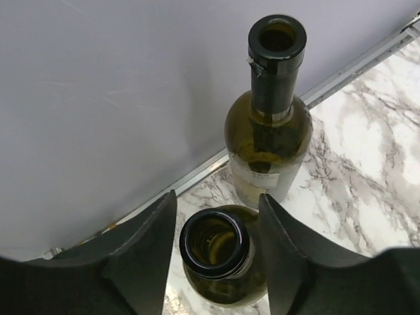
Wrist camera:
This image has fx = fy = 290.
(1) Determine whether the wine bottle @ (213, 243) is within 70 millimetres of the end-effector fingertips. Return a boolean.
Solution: true
